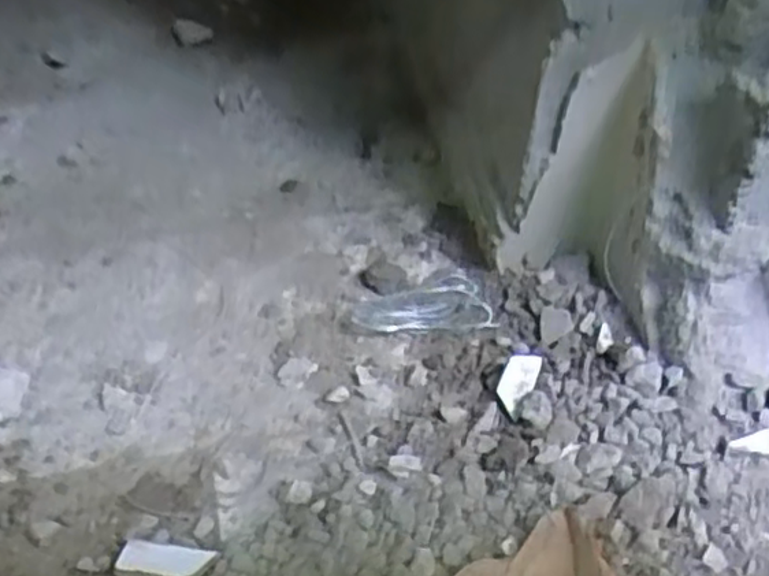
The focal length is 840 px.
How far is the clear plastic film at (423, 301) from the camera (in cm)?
84.8
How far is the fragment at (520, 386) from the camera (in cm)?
77.4
